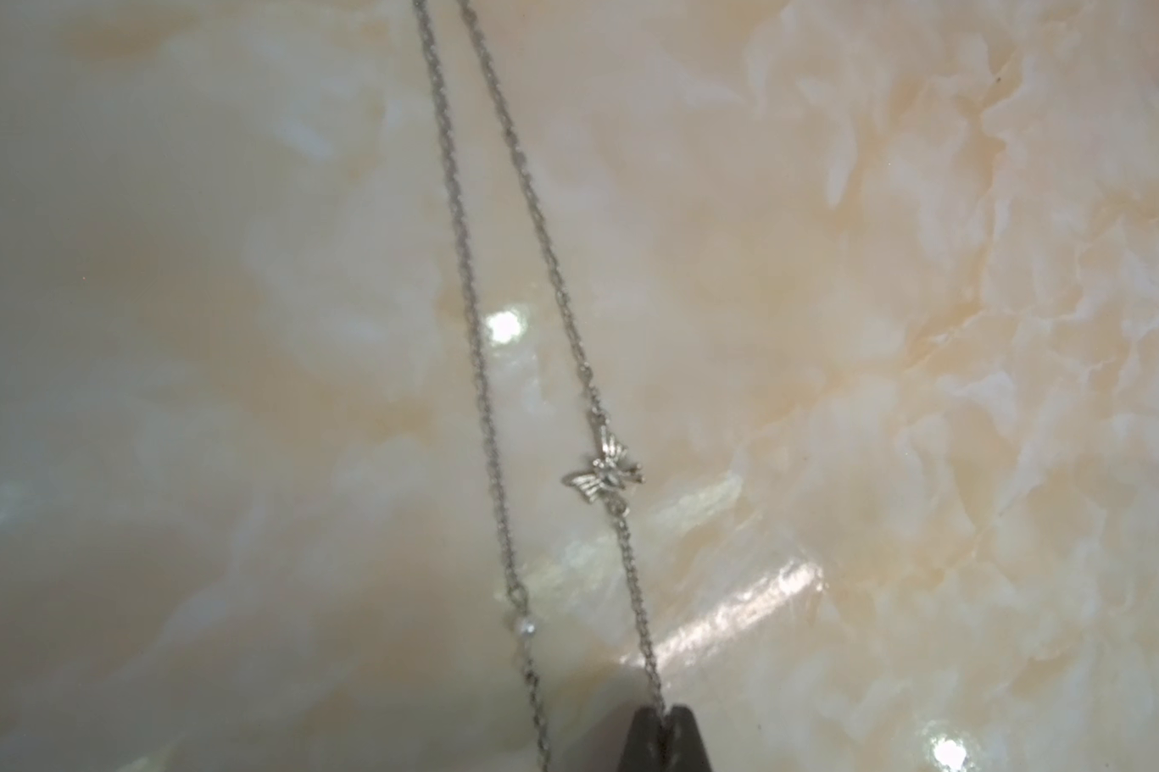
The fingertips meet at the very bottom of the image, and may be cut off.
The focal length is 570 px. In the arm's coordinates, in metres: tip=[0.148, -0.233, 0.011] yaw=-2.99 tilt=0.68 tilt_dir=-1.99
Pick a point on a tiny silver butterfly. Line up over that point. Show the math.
Tiny silver butterfly: pixel (604, 473)
Spot straight below the gripper: (655, 730)
Error right in the picture ≈ -0.010 m
Error up in the picture ≈ 0.042 m
Picture right, in the arm's axes = (cos(yaw), sin(yaw)) = (cos(-2.99), sin(-2.99)) = (-0.989, -0.151)
Picture up, in the arm's axes = (-sin(yaw), cos(yaw)) = (0.151, -0.989)
Move = error right × picture right + error up × picture up = -0.010 × (-0.989, -0.151) + 0.042 × (0.151, -0.989) = (0.016, -0.040) m
New position = tip + move = (0.148, -0.233) + (0.016, -0.040) = (0.164, -0.273) m
Distance to move = √(0.016² + (-0.040)²) = 0.043 m
Lined up before moving (within 0.02 m)? 0.043 ≥ 0.02, so no
